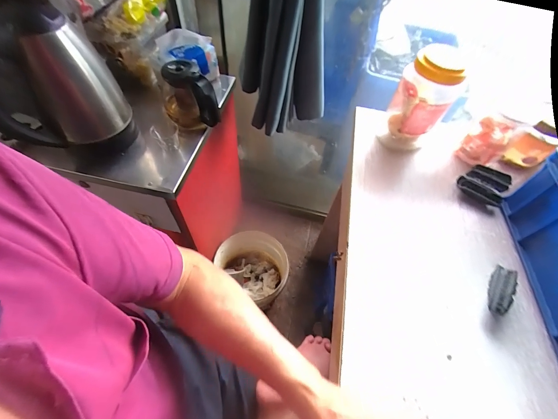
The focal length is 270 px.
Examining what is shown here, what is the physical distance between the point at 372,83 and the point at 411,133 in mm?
646

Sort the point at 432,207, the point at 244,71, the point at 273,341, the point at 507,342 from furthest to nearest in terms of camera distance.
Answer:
the point at 244,71, the point at 432,207, the point at 507,342, the point at 273,341

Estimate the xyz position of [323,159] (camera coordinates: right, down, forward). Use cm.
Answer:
(21.6, -24.5, 129.9)

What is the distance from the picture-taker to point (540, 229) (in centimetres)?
39.8

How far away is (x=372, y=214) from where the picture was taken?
45.6cm

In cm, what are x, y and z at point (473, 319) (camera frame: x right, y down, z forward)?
(26.9, 15.2, 36.8)

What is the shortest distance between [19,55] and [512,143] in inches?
33.46

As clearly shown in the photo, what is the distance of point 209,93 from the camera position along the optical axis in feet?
1.87

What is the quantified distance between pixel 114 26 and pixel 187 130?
0.31m

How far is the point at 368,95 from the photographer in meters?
1.09

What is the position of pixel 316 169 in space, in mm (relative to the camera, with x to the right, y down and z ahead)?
(194, -203, 1357)

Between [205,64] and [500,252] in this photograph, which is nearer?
[500,252]

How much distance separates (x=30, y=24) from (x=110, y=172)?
24.9cm

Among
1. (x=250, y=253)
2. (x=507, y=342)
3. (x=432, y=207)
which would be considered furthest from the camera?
(x=250, y=253)

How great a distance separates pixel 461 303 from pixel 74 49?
74.2cm

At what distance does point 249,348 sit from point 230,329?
31mm

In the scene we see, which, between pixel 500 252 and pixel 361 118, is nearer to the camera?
pixel 500 252

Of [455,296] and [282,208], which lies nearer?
[455,296]

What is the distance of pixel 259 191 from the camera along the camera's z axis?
157.3cm

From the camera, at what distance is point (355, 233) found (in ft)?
1.42

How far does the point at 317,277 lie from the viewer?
3.334ft

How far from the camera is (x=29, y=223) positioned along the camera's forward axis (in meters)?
0.18

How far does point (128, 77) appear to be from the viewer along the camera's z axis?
0.71m
